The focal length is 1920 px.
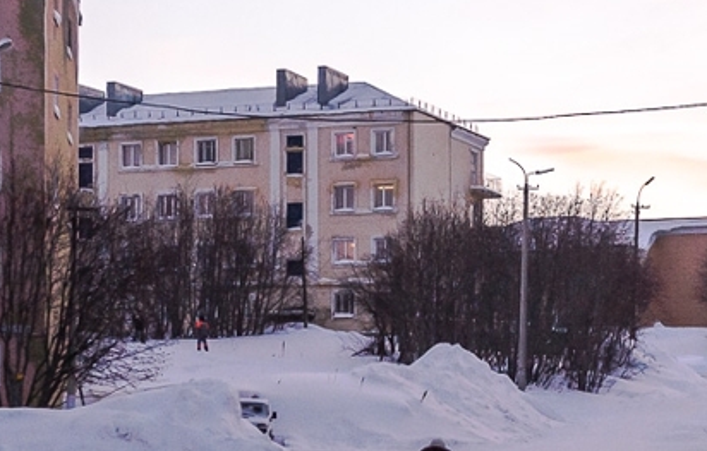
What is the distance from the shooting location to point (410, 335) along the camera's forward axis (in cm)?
7424

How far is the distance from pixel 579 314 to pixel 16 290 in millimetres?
33738

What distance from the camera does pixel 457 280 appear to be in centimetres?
7420

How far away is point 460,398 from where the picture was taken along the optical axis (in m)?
58.6

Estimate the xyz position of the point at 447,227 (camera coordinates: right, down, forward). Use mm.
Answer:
(3776, 68, 77608)

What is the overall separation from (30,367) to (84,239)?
238 inches

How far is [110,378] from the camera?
49.6m

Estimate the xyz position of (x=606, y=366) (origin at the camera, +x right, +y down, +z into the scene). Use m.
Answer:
(10.32, 5.74, 78.39)

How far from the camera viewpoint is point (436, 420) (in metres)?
54.8

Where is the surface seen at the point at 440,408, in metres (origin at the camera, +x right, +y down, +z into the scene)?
(2.54, 5.38, 56.37)

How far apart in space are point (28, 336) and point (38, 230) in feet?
8.84

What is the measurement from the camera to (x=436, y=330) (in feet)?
243

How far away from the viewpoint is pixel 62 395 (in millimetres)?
48897

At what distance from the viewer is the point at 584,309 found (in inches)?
3053

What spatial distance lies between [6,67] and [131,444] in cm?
2484

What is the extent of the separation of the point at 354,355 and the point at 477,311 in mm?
7442

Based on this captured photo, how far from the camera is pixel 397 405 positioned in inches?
2158

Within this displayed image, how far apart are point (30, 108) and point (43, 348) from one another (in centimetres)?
1176
